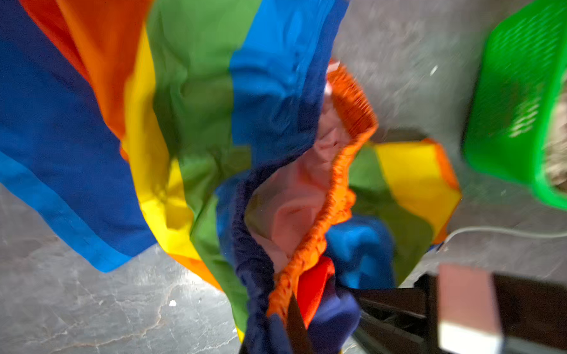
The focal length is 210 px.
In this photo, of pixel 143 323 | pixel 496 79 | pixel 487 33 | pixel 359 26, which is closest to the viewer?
pixel 143 323

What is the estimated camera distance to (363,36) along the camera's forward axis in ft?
0.864

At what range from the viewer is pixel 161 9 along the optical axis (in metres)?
0.169

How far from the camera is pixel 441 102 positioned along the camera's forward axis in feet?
1.017

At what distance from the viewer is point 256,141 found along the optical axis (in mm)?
205

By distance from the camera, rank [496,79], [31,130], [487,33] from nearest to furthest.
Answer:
[31,130] < [496,79] < [487,33]

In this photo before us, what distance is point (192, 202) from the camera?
17.9 cm

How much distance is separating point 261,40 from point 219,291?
0.819 feet

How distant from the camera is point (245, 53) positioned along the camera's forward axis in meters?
0.199

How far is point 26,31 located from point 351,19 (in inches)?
11.95

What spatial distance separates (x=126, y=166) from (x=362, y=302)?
229mm

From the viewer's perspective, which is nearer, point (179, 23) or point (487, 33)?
point (179, 23)

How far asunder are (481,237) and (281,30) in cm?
42.2

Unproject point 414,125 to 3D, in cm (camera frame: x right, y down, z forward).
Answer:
(17.6, -6.5, 29.9)

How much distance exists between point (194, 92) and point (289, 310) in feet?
0.582

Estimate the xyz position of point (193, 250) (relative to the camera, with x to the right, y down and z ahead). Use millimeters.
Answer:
(-75, 57, 174)

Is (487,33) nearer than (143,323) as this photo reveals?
No

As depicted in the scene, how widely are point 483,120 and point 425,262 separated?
0.200 m

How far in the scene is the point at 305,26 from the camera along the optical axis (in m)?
0.211

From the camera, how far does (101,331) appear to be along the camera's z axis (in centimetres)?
20.5

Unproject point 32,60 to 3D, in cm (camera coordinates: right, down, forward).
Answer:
(-19.9, -8.7, 16.2)

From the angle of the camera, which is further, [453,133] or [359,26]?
[453,133]

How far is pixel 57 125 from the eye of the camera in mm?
170
